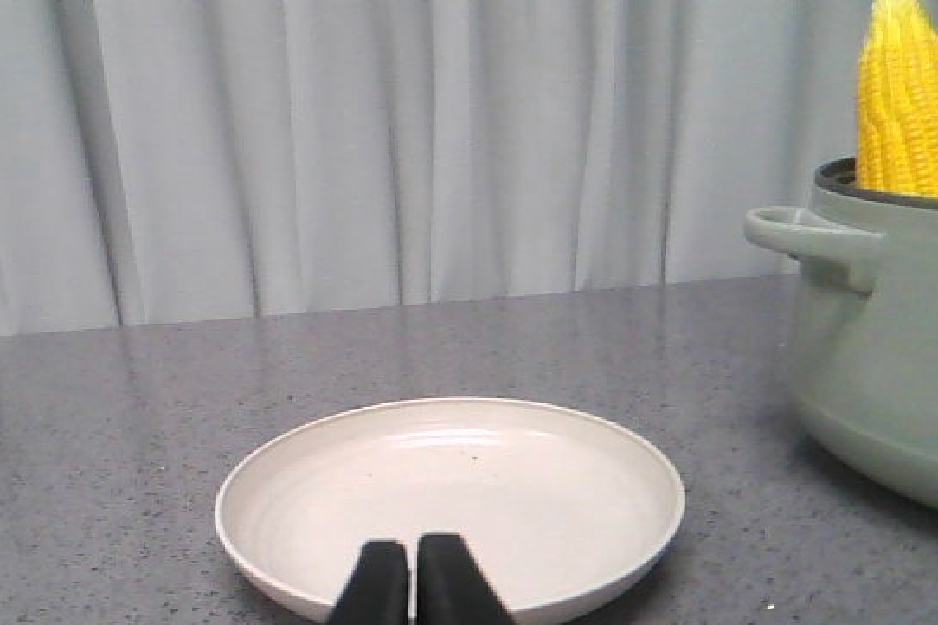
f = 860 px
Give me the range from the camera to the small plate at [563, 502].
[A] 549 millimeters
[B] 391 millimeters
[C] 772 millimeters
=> B
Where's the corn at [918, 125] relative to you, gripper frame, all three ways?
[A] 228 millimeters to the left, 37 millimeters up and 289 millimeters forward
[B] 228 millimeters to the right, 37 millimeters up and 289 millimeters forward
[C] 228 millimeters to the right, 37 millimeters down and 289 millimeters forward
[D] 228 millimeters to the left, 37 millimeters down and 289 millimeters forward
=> B
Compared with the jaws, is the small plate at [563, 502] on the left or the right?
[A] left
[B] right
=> B
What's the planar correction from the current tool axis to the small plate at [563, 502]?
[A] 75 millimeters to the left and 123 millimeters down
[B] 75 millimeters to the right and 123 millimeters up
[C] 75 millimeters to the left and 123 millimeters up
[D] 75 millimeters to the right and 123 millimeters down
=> D
